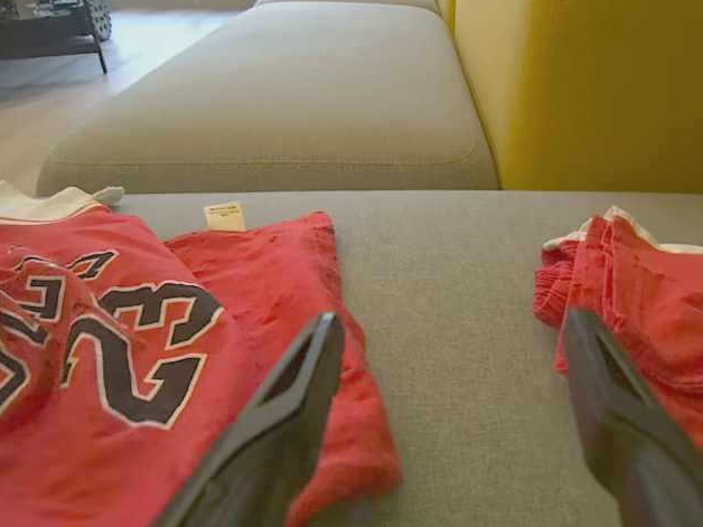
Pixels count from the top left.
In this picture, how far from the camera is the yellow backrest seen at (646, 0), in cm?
50.1
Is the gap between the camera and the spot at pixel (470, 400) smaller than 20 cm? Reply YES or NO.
NO.
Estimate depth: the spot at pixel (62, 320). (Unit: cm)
29.4
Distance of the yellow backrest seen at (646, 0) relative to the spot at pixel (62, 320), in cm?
55.1
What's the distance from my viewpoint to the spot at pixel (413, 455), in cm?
24.3
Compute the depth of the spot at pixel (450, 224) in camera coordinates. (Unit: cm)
42.0
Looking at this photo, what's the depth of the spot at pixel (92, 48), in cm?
239.4
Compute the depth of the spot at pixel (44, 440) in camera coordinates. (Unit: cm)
24.7
